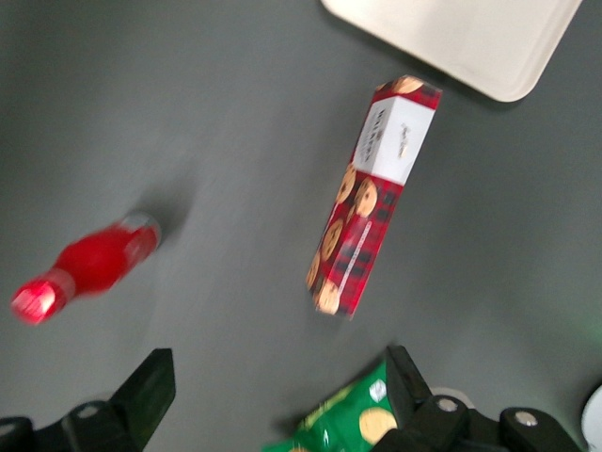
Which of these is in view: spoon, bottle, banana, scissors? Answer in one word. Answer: Bottle
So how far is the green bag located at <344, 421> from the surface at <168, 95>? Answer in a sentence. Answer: The distance from the green bag located at <344, 421> to the surface at <168, 95> is 41.9 centimetres.
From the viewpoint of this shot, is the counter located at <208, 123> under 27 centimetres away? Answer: No
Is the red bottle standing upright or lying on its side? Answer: Lying on its side
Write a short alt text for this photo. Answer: A robot gripper hovers over a grey surface with a red bottle, a cookie box, a green bag and part of a white tray.
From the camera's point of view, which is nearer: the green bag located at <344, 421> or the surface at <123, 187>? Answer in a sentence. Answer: Of the green bag located at <344, 421> and the surface at <123, 187>, the one in front from the camera's view is the surface at <123, 187>.
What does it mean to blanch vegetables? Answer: Boil them briefly, then cool them in ice water
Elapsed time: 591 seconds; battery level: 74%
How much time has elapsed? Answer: 591 seconds
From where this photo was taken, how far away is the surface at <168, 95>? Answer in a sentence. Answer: The surface at <168, 95> appears at a camera distance of 36.6 centimetres.
